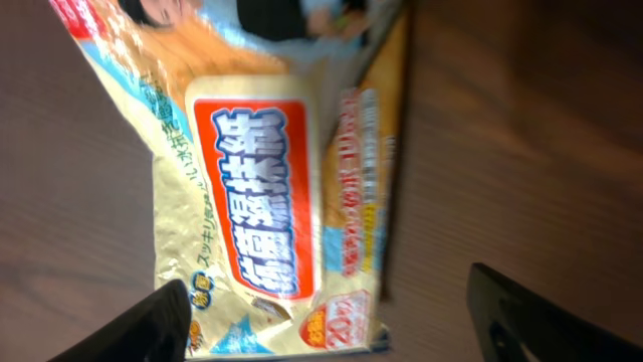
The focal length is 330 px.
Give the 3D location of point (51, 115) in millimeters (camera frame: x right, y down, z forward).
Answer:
(-138, -33, 167)

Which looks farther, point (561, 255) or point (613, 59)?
point (561, 255)

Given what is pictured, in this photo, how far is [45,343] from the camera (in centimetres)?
26.5

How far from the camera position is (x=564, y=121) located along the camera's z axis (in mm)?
140

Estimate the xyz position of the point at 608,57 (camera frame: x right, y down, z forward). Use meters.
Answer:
(0.114, -0.048, 0.127)

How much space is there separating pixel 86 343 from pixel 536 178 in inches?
6.95

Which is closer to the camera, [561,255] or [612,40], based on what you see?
[612,40]

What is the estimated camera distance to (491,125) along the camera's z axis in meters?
0.144

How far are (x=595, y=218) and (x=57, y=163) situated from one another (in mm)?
284

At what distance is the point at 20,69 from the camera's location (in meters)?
0.157

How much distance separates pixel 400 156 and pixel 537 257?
96 millimetres

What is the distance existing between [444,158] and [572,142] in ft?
0.179

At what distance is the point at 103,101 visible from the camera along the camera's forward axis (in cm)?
16.0

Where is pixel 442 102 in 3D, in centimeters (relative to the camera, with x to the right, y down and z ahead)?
(5.4, -3.4, 14.2)

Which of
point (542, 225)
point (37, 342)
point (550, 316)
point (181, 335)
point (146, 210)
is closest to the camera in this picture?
point (550, 316)

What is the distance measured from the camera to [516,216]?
6.43 inches

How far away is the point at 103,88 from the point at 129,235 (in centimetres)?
9.0

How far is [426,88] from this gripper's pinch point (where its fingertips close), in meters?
0.099

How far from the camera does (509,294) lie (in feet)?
0.258

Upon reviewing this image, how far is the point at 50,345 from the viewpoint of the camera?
0.266m

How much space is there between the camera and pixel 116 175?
18.0 centimetres

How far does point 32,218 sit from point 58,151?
0.060m

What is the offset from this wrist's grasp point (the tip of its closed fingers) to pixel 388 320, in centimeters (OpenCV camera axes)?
(4.5, 5.5, 11.3)

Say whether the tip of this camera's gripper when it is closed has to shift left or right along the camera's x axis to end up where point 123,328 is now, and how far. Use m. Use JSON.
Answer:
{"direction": "left", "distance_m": 0.041}

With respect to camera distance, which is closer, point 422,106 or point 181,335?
point 181,335

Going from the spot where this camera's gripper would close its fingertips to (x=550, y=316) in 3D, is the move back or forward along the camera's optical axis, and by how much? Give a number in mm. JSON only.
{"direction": "back", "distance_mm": 25}

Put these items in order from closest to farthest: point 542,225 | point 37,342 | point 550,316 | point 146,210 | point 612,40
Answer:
point 550,316
point 612,40
point 542,225
point 146,210
point 37,342
